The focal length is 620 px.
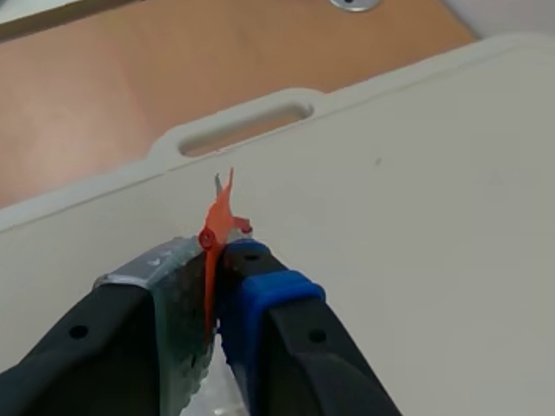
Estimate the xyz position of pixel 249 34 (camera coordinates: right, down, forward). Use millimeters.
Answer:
(-37, -225, 820)

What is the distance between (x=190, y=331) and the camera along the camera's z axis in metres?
0.119

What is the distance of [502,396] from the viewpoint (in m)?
0.333

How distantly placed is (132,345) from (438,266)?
0.310 meters

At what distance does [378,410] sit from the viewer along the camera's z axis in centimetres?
7.2

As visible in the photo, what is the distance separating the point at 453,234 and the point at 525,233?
0.046 m

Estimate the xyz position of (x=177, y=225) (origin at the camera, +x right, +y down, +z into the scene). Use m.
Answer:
(-0.064, 0.012, 0.398)

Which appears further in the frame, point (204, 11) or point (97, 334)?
point (204, 11)

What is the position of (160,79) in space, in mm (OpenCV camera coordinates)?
(-145, -158, 778)

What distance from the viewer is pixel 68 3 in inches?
33.53

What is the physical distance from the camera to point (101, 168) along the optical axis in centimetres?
70.1

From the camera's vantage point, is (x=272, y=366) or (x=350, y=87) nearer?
(x=272, y=366)

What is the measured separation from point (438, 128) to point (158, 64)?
0.458m

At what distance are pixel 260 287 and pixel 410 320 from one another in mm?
274

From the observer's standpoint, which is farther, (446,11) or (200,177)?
(446,11)

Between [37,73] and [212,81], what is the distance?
0.741 ft

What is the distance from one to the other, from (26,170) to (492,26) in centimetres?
58.6

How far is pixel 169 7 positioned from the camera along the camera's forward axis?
857 millimetres

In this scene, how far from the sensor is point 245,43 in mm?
810

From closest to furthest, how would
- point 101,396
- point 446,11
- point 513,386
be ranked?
point 101,396, point 513,386, point 446,11

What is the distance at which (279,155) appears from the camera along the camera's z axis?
43.0cm

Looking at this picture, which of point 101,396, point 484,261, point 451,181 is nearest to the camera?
point 101,396

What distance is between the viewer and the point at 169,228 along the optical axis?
0.397 metres
